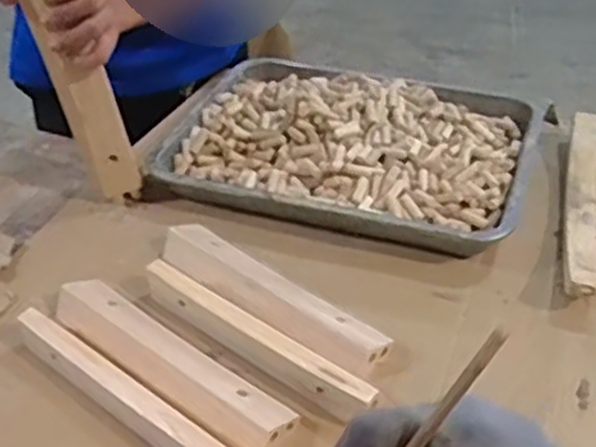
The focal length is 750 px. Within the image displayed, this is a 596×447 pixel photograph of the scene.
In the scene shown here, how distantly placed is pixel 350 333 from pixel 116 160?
32.3cm

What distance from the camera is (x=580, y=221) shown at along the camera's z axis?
75.3cm

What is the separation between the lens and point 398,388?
23.87 inches

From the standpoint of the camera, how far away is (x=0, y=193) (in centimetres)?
84.6

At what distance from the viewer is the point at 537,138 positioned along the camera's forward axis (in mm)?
852

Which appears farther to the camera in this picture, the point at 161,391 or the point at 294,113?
the point at 294,113

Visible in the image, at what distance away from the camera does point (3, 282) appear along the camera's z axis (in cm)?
72.4

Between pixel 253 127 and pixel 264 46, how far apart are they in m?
1.585

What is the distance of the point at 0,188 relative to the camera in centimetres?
85.9

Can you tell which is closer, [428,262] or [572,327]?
[572,327]

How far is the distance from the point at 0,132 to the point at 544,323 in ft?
2.252

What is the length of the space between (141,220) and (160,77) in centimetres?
28.9

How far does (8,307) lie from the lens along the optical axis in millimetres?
700

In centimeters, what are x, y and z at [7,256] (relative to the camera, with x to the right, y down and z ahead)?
(-28.2, 3.2, 74.7)

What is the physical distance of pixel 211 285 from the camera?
2.262ft

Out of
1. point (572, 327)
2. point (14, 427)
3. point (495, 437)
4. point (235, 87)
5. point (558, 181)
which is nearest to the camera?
point (495, 437)

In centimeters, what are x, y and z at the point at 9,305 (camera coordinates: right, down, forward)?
(-26.3, 7.5, 70.0)

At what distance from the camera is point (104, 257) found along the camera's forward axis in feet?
2.509

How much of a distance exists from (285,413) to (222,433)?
50mm

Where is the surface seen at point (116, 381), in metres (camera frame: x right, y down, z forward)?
(-0.139, 0.121, 0.584)

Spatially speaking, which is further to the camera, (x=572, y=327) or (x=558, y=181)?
(x=558, y=181)

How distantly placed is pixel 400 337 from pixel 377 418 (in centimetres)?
39.5

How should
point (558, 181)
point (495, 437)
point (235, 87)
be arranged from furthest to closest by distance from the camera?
point (235, 87), point (558, 181), point (495, 437)
